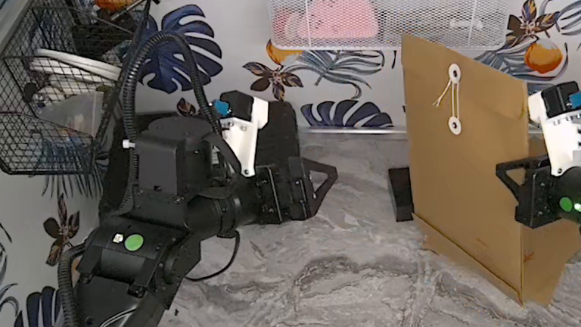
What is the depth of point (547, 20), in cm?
106.2
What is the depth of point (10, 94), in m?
0.808
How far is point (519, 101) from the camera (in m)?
0.607
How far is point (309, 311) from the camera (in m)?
0.978
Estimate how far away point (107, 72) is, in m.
0.842
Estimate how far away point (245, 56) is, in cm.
111.5
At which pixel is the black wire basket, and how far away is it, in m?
(29, 92), 0.858 m
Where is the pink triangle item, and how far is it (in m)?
(343, 8), 0.927 m
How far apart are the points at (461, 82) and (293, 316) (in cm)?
50.7
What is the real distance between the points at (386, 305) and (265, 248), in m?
0.253
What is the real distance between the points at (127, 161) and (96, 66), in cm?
31.4
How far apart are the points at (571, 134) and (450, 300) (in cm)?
47.9
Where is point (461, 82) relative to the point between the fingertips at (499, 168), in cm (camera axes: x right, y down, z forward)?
-4.6, -10.6, 0.3
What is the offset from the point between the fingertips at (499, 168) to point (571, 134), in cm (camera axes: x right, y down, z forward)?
5.0, -3.0, -10.5
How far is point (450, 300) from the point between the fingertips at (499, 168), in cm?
37.1
